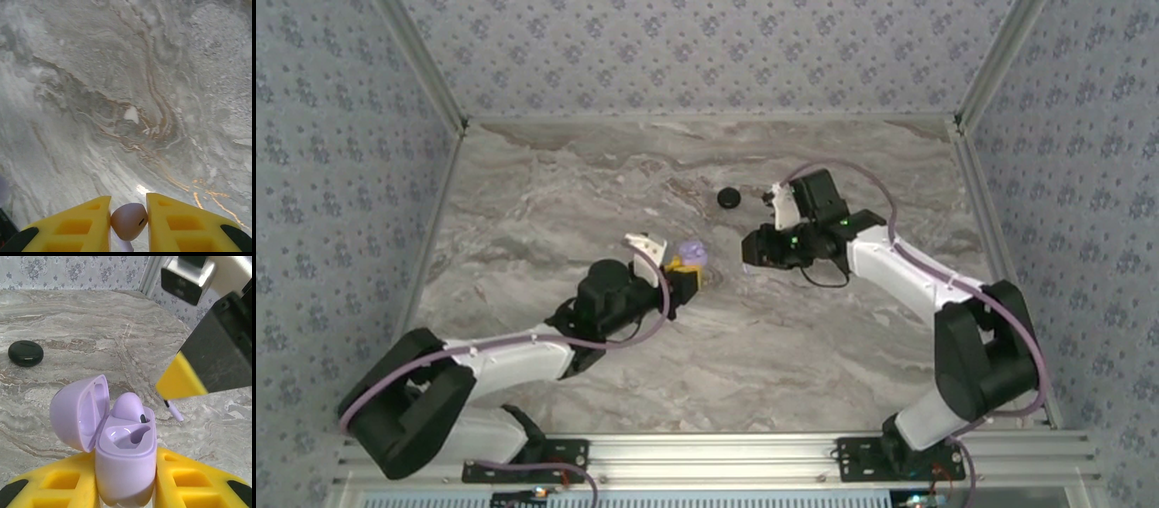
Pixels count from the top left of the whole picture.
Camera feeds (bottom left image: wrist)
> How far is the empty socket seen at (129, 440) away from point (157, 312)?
Looks like 626 millimeters.
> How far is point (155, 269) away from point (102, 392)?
Looks like 784 millimeters.
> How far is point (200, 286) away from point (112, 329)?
Looks like 324 millimeters.
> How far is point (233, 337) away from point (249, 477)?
Looks like 255 millimeters.
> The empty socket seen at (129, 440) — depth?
75 millimeters.
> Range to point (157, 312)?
Roughly 646 millimeters.
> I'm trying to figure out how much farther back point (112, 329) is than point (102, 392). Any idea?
By about 384 millimeters.
